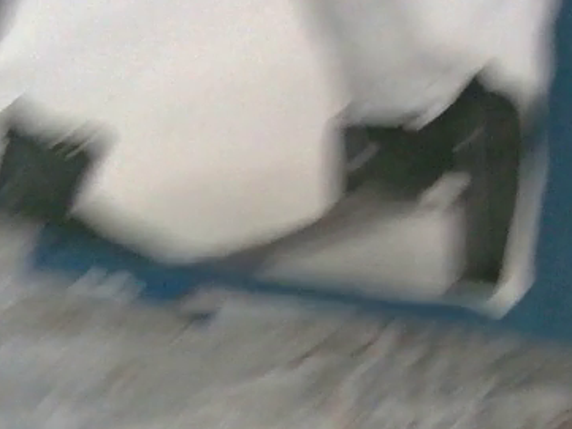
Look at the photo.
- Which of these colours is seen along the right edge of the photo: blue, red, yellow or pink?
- Blue
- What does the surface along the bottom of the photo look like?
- It is a blurry, streaky grey-beige surface.
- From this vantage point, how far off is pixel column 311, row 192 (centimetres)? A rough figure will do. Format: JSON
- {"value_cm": 20}
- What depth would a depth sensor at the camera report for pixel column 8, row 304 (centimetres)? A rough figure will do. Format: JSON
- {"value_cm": 31}
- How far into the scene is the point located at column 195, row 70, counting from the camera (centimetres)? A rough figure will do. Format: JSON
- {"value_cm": 23}
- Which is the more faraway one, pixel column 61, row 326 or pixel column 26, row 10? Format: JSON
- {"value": "pixel column 61, row 326"}
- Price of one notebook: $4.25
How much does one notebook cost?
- $4.25
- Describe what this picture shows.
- A motion-blurred close-up of pale, whitish shapes with dark patches and a blue border, above a streaky greyish surface.
